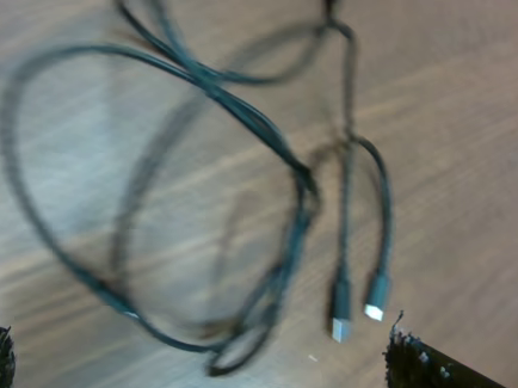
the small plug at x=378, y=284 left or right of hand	right
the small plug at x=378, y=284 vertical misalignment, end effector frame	down by 8.7 centimetres
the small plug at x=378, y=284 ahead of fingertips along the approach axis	14.8 centimetres
